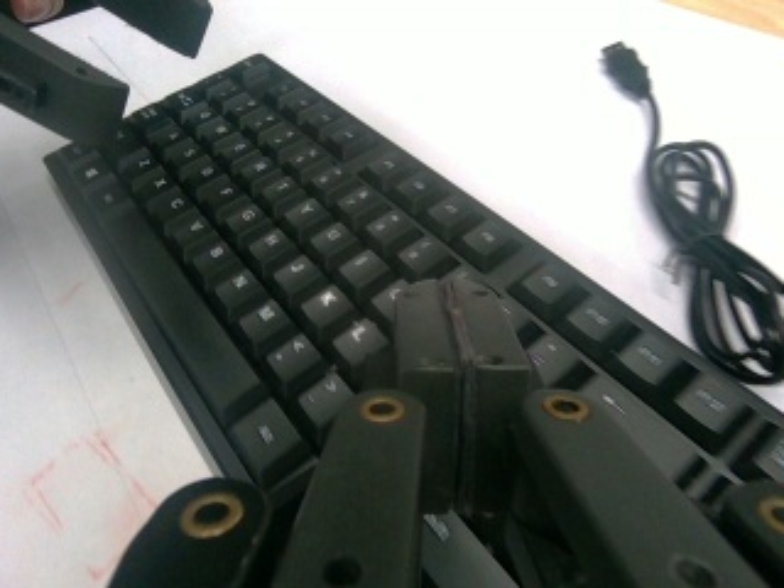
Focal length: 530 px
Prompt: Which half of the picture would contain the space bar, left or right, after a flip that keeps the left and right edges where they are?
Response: Left.

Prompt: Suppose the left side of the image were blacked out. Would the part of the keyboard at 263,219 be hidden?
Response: Yes.

